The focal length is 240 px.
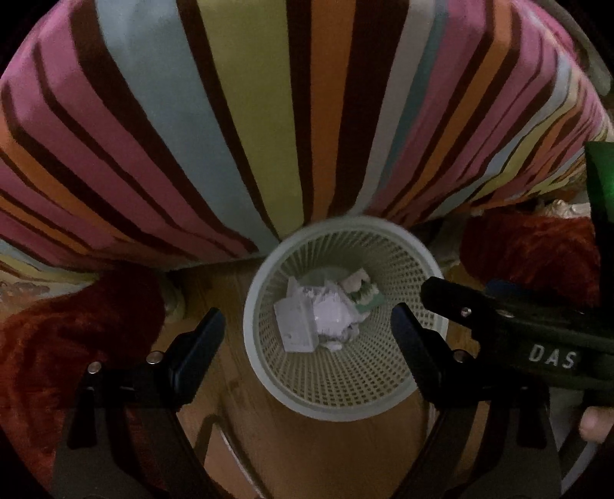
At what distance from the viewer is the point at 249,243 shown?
10.70 inches

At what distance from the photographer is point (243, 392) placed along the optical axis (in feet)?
1.41

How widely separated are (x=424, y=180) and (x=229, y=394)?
1.730 ft

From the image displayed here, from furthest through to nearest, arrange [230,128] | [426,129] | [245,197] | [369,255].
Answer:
1. [369,255]
2. [245,197]
3. [426,129]
4. [230,128]

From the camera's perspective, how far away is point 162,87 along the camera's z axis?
0.213ft

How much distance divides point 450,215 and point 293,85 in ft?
1.48

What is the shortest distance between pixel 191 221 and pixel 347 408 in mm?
268

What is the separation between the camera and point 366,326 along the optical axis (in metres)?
0.43

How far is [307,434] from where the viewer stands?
0.42 meters

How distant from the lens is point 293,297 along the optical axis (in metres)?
0.35

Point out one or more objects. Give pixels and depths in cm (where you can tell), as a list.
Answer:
- striped bedspread (268, 115): 9.9 cm
- pale mesh waste basket (268, 369)
- small white box (295, 326): 32.8 cm

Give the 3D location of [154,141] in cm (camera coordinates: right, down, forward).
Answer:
(-7.5, -5.3, 8.9)

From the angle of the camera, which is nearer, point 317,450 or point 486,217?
point 486,217

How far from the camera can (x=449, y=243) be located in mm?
429

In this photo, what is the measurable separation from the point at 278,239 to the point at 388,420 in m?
0.51

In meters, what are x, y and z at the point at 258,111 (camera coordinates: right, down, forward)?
(-0.023, -0.064, 0.095)

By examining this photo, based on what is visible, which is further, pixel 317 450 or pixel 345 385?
pixel 317 450

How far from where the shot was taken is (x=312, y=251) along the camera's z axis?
1.047 ft
